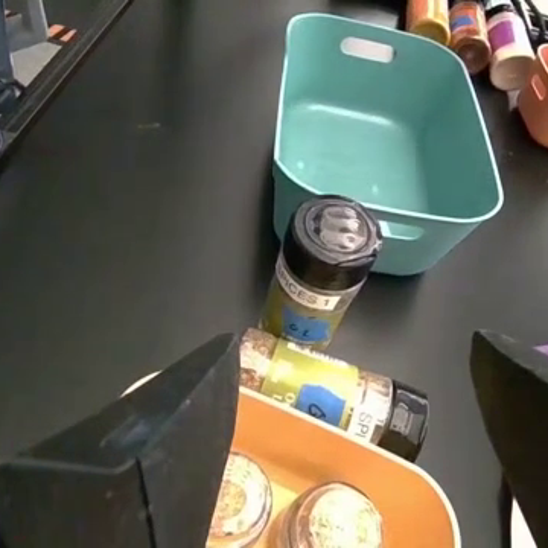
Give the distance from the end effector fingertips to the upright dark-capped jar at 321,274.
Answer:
11.9 centimeters in a straight line.
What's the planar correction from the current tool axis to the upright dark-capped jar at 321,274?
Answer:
Shift 0.3 centimeters left and 2.5 centimeters down.
